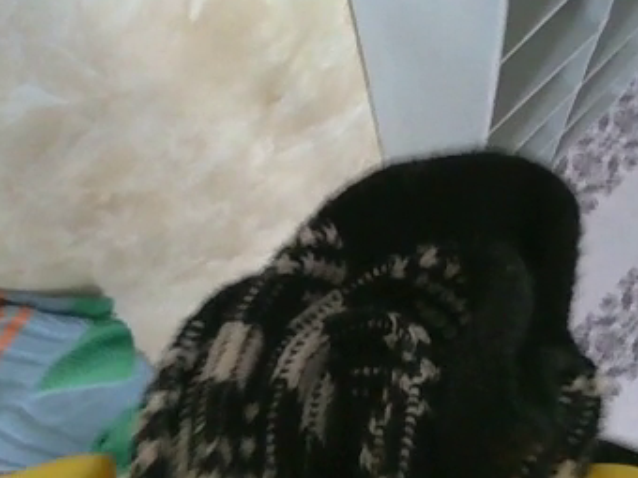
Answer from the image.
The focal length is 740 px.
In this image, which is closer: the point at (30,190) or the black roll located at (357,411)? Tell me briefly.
Should be the black roll located at (357,411).

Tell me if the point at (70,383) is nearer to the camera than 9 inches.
no

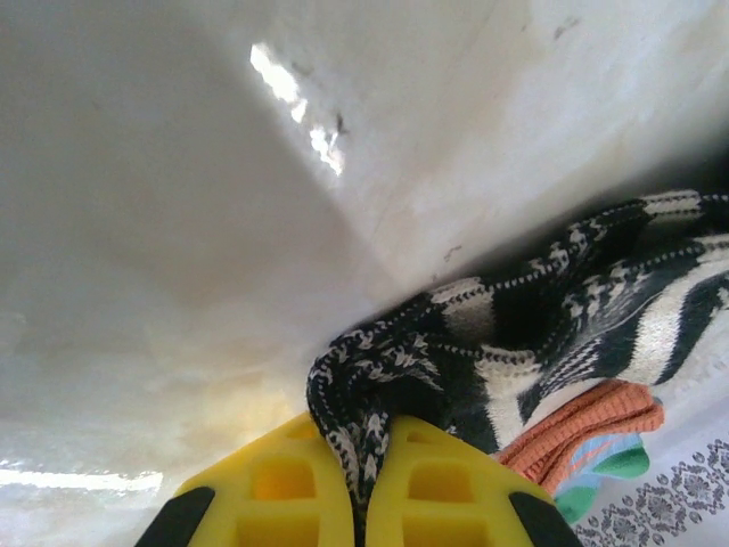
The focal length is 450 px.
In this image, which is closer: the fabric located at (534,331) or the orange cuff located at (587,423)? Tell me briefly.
Should be the fabric.

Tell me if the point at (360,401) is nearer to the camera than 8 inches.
yes

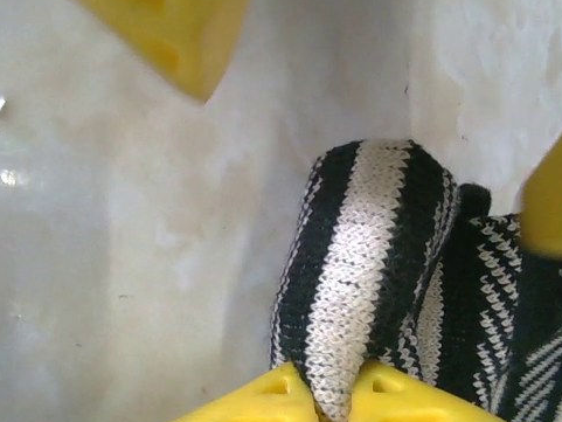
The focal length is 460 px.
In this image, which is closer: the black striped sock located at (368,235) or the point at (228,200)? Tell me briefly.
Should be the black striped sock located at (368,235).

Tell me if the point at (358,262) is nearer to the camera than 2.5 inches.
no

